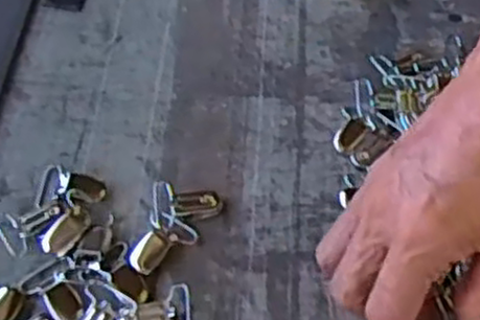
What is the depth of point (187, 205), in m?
0.402
